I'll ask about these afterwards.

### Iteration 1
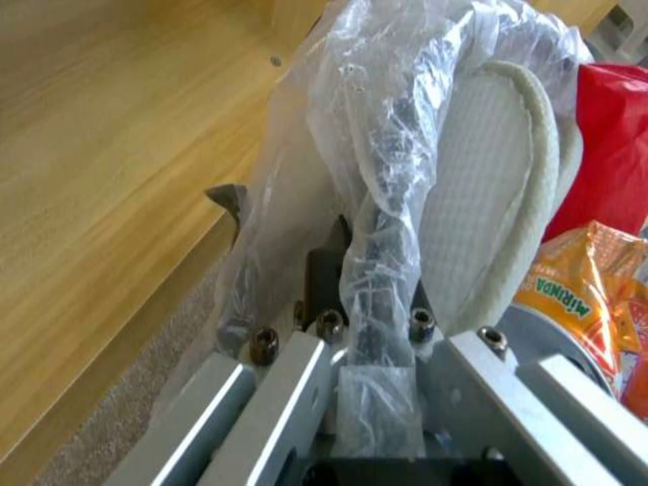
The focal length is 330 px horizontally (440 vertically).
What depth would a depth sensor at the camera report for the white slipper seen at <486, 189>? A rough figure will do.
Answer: It's 141 mm away.

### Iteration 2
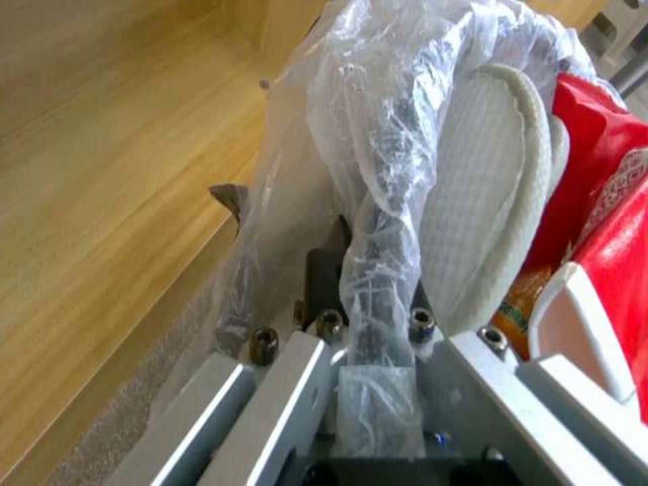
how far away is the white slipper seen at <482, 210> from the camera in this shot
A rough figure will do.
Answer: That's 136 mm.
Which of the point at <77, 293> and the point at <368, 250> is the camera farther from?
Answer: The point at <77, 293> is further.

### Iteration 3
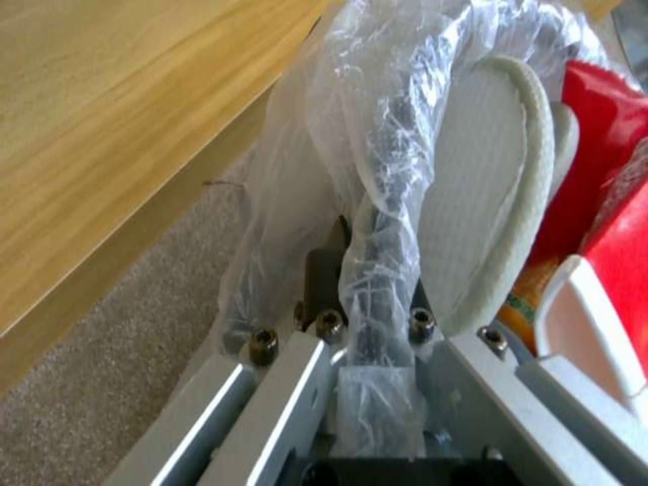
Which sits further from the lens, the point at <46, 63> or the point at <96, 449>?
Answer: the point at <96, 449>

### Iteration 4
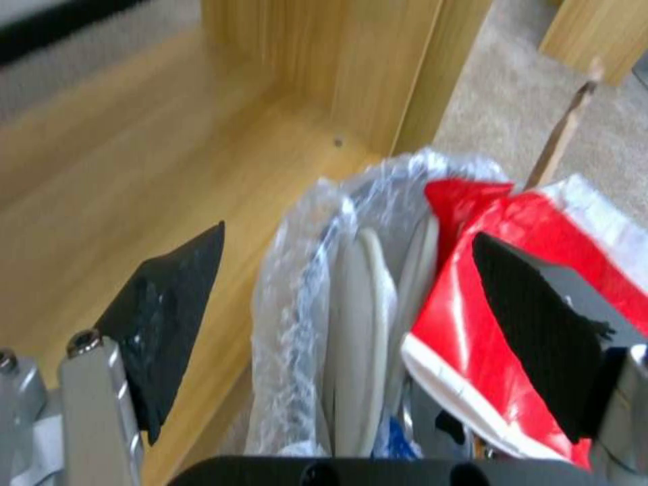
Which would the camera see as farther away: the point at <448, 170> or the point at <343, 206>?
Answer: Looks like the point at <448, 170>.
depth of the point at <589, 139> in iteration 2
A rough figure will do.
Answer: It's roughly 153 mm from the lens.
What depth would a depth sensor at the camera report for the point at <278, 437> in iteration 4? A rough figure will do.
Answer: Depth: 141 mm.
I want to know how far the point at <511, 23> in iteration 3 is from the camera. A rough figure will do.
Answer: Looks like 142 mm.
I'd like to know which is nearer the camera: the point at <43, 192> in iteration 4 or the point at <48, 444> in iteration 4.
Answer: Pretty sure it's the point at <48, 444> in iteration 4.
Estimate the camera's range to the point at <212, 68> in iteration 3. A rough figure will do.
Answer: That's 252 mm.
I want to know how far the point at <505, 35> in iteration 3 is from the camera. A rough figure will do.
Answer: 144 mm from the camera.
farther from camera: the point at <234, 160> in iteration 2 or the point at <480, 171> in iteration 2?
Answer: The point at <234, 160> in iteration 2, it's more distant.
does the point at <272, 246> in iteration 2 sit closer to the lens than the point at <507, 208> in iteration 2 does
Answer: no
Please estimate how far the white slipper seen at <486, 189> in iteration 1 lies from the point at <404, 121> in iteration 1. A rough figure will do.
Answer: Straight line: 50 mm.
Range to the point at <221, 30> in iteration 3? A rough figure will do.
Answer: I'd estimate 264 mm.
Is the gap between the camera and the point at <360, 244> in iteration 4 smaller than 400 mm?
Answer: yes
